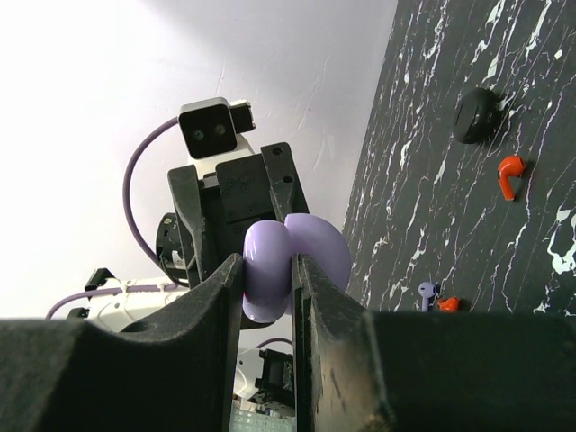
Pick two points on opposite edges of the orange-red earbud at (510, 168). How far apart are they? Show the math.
Actual size ≈ 2.7 cm
Opposite edges: (503, 192), (515, 156)
Size in pixels = √((515 − 503)² + (192 − 156)²) = 38 px
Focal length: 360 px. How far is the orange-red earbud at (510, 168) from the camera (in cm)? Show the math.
Distance = focal length × actual size ÷ size in pixels = 360 × 2.7 ÷ 38 = 25.6 cm
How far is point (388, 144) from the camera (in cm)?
58.5
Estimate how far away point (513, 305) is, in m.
0.24
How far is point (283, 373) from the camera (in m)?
0.55
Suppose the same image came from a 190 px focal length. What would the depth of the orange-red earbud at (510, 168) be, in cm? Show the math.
Distance = focal length × actual size ÷ size in pixels = 190 × 2.7 ÷ 38 = 13.5 cm
